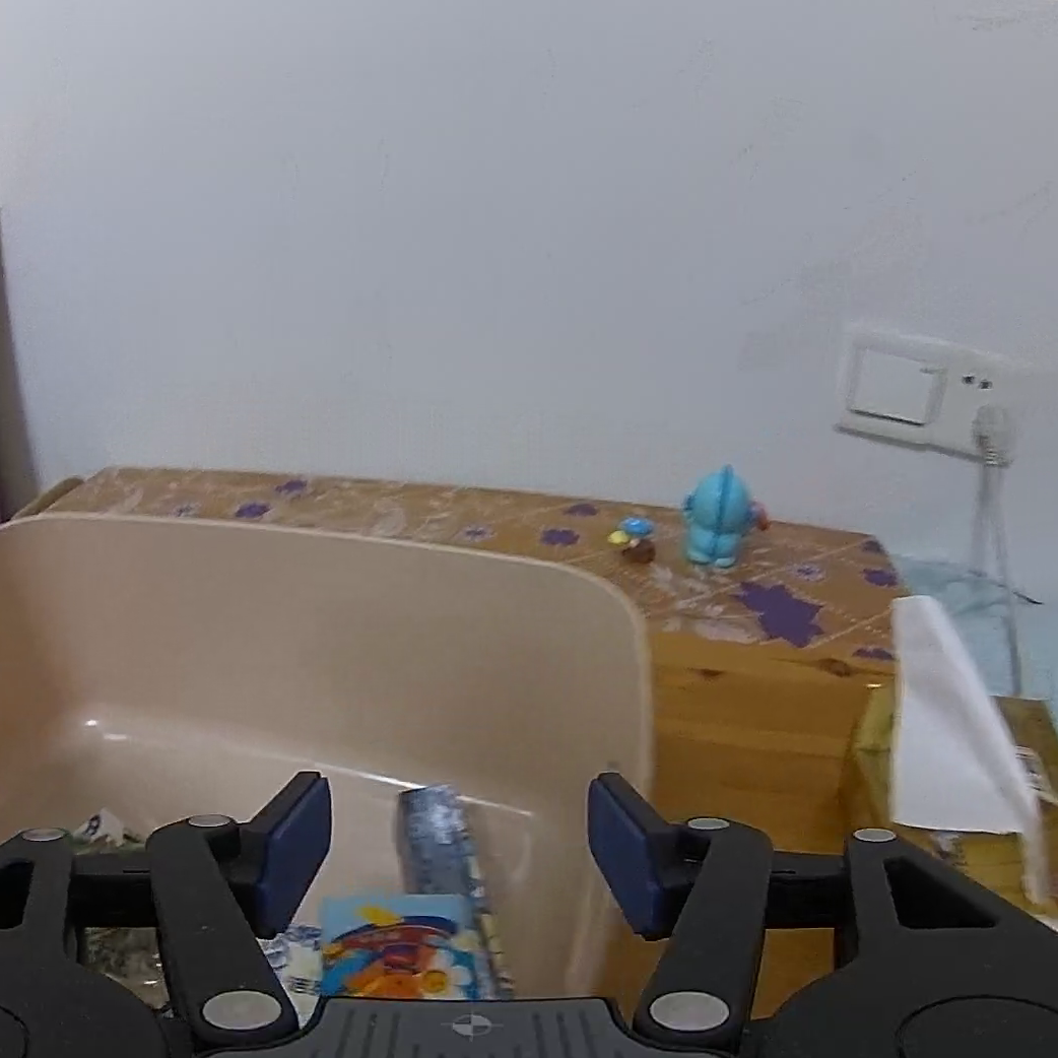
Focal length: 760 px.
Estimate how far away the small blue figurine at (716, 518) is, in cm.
53.5
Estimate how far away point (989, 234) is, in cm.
44.0
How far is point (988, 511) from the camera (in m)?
0.553
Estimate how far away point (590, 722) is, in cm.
27.8
